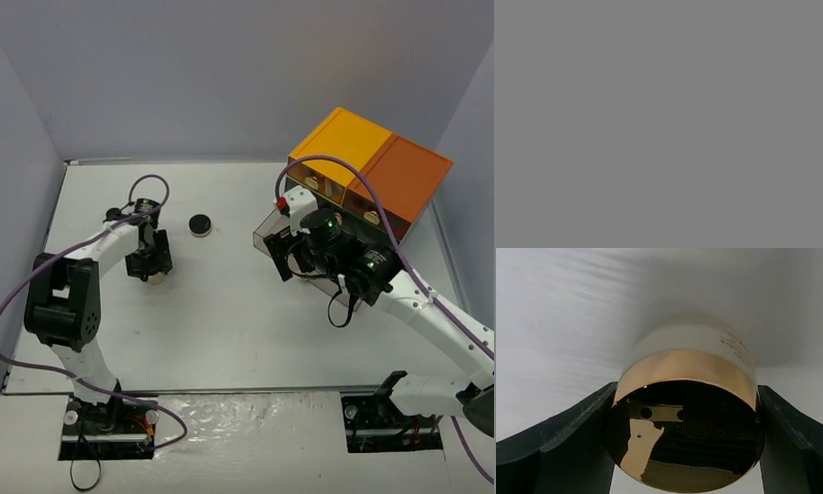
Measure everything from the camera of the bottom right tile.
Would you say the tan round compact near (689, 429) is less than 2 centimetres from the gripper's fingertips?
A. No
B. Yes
A
